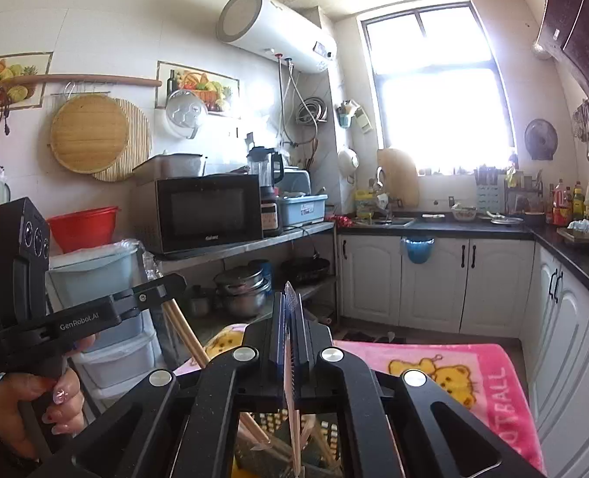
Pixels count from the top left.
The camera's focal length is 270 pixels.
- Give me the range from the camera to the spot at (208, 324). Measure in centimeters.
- roughly 110.1cm
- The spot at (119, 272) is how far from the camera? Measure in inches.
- roughly 28.0in
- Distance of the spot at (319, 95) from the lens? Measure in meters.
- roughly 1.856m
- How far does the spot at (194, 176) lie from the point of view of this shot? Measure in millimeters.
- roughly 922mm
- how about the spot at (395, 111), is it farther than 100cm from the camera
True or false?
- true
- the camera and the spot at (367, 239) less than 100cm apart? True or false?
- false
